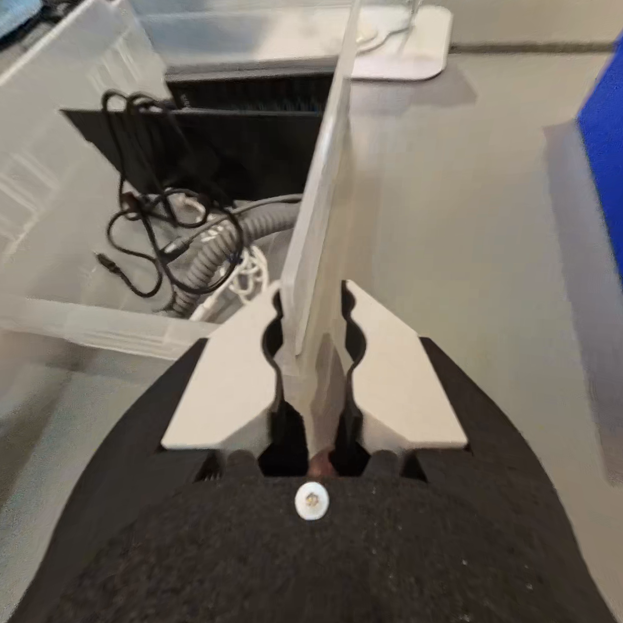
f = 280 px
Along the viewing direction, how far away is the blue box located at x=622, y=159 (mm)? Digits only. 190
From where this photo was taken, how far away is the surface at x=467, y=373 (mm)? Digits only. 168
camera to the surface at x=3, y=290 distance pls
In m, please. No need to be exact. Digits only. 0.18
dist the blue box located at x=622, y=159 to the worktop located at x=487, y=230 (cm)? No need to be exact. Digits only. 10
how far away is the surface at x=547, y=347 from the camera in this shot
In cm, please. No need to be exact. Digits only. 17
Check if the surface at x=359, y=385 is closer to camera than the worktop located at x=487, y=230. Yes.
